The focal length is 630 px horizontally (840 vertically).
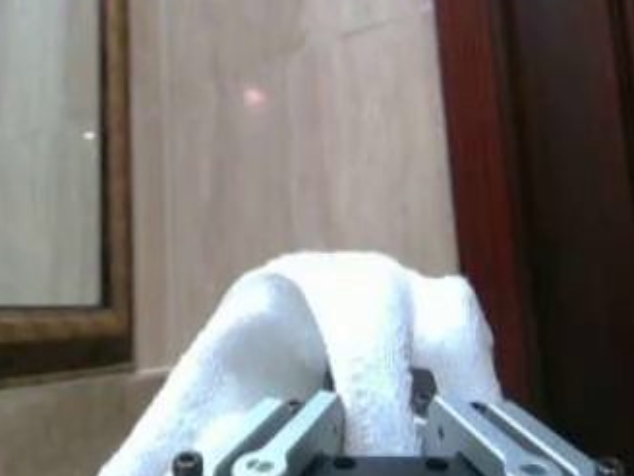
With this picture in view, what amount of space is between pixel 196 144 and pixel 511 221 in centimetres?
42.1

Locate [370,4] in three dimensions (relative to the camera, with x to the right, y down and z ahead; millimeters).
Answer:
(66, -218, 771)

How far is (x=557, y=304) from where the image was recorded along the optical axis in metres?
0.730

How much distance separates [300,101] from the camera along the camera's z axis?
2.605ft

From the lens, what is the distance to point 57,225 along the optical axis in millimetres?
927

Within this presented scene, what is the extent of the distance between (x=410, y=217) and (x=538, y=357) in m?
0.178

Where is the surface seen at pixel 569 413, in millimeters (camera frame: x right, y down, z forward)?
(287, 149, 718)

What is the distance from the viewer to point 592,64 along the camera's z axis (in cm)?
73.7

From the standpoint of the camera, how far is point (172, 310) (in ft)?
2.729

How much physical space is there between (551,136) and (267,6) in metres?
0.386

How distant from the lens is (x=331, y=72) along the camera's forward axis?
0.781m

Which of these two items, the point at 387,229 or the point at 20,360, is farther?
the point at 387,229

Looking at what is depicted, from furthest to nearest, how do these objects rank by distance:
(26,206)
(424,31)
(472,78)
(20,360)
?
(26,206), (424,31), (472,78), (20,360)

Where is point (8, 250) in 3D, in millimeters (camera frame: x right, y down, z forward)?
(-452, 12, 945)

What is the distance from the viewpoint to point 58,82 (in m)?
0.963

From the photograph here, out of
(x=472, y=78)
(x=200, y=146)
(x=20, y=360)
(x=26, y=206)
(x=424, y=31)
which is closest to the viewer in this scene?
(x=20, y=360)

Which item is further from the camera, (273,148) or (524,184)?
(273,148)

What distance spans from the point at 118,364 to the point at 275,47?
34.9 cm

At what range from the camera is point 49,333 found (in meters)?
0.634

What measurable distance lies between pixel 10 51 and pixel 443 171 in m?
0.711

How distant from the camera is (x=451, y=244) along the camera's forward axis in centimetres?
69.5

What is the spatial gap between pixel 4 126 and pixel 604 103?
86.1cm
